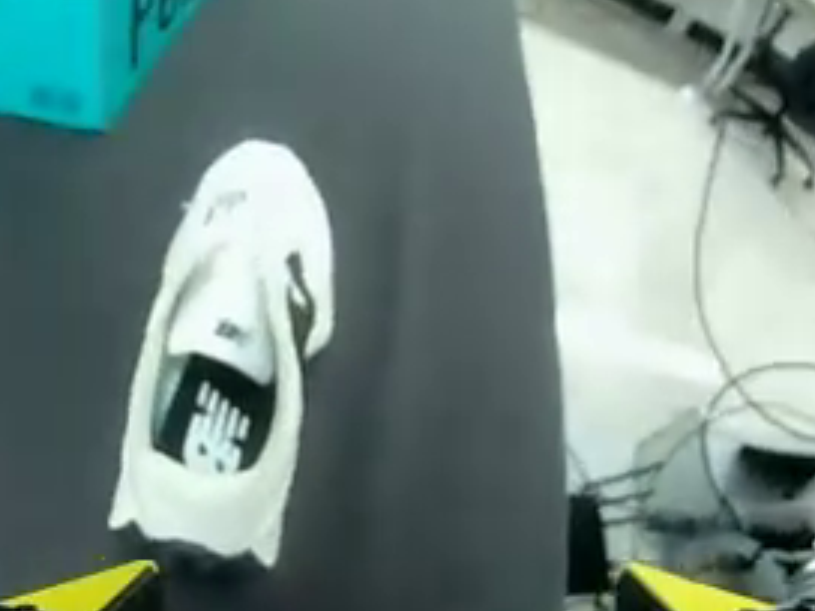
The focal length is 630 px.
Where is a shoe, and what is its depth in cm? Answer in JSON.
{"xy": [244, 306], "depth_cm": 32.4}
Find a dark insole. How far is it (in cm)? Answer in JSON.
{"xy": [217, 423], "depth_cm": 32.4}
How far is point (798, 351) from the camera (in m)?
1.859
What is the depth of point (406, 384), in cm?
42.1
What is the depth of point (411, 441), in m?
0.399
